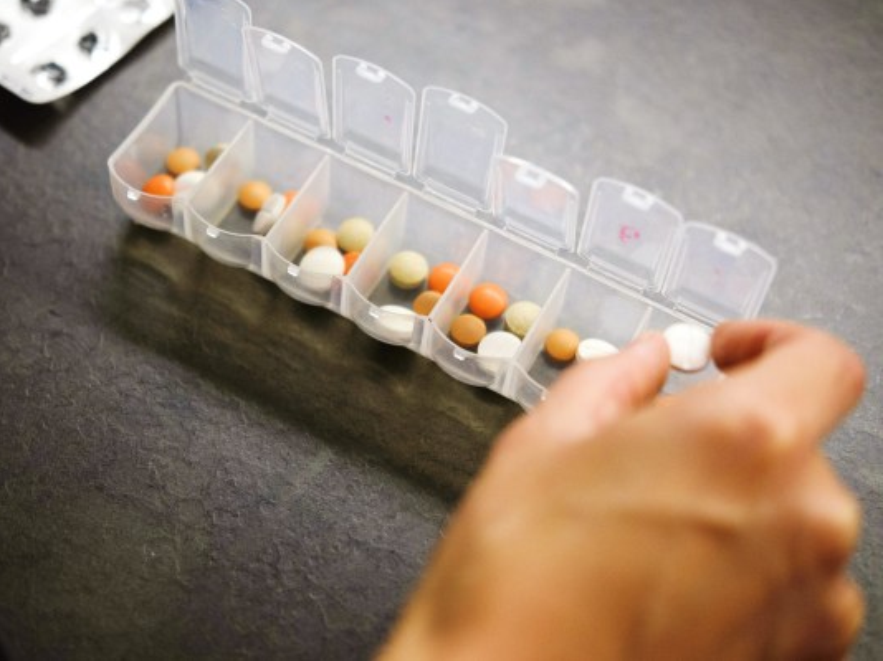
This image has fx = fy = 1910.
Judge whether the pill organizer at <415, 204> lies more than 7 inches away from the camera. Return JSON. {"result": true}
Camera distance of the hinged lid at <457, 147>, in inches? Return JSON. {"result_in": 16.9}
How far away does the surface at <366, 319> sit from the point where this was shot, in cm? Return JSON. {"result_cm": 42.4}
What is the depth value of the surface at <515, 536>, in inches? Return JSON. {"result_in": 11.2}
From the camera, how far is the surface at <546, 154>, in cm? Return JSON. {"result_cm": 46.5}
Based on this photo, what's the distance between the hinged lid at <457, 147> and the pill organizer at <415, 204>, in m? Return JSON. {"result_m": 0.018}
